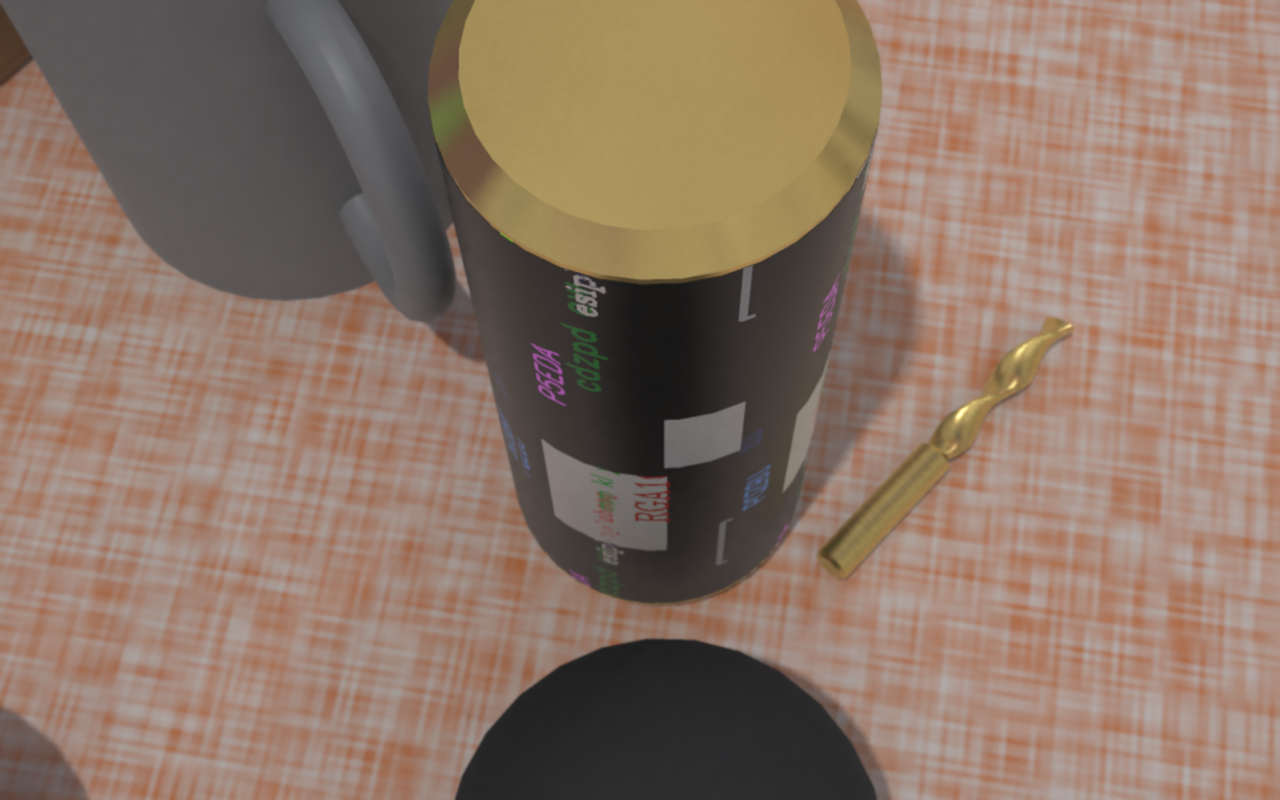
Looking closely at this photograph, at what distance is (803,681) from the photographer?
0.300m

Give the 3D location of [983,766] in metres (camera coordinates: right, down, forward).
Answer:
(0.060, 0.064, 0.294)

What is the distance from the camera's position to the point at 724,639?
0.995 ft

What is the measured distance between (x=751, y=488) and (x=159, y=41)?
0.367 ft

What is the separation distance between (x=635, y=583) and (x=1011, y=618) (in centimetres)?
7.0

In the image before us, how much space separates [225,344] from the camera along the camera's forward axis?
0.328 metres

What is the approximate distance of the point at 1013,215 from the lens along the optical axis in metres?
0.337

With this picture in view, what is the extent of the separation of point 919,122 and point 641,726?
162 mm

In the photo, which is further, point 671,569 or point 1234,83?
point 1234,83

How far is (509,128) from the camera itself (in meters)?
0.189

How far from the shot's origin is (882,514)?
305 mm

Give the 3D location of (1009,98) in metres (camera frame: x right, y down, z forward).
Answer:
(0.076, -0.062, 0.348)

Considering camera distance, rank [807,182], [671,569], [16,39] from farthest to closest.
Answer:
[16,39] > [671,569] > [807,182]

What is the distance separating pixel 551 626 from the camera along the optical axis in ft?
0.999

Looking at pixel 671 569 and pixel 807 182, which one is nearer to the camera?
pixel 807 182

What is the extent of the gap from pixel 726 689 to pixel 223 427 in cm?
12.7

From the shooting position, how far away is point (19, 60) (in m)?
0.351
